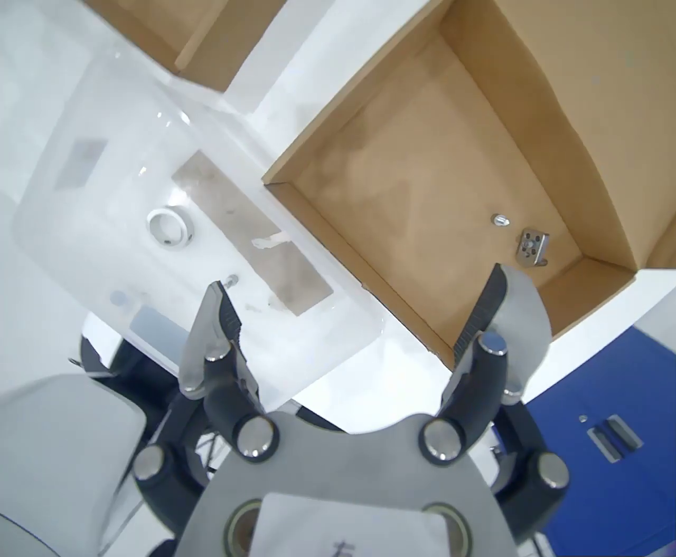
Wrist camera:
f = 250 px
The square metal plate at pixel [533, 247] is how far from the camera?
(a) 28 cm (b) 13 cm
a
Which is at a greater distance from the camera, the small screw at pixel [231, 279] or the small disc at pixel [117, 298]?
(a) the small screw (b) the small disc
a
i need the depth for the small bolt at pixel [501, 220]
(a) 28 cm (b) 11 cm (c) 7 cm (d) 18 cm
a
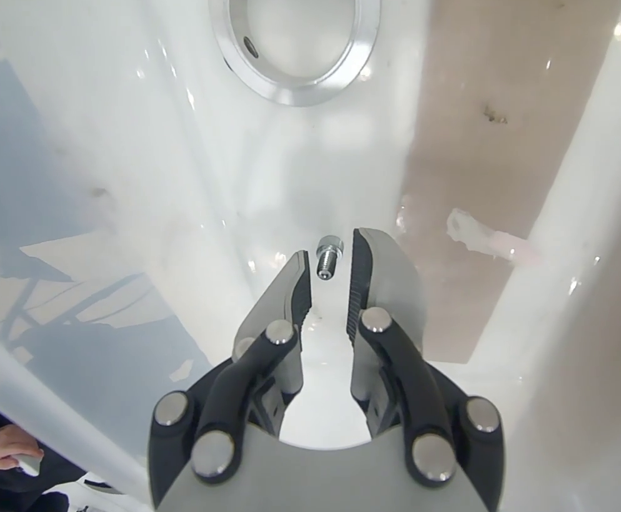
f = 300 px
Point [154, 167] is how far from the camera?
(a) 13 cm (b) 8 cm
a
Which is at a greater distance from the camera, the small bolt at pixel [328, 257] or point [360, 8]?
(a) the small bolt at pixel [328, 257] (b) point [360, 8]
a
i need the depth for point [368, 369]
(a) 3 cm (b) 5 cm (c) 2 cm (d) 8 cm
d
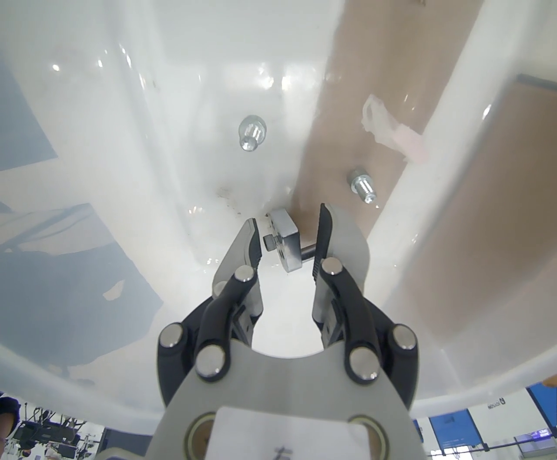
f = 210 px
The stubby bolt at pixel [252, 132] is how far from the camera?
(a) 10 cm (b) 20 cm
a
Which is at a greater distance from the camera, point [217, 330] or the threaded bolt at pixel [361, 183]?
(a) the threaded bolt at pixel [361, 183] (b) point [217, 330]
a
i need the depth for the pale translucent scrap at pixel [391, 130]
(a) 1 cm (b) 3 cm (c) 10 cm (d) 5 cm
c
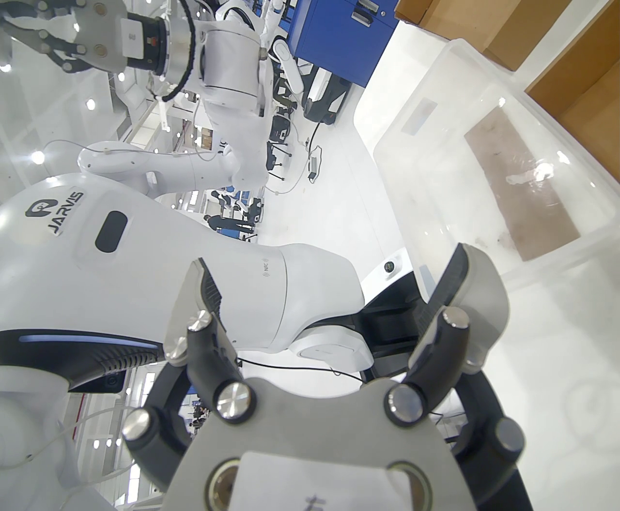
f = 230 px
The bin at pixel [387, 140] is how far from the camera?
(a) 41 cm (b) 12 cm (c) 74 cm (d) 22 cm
a
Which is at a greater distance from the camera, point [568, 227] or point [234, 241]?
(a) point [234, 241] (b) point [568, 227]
a
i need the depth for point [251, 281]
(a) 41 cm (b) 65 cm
a
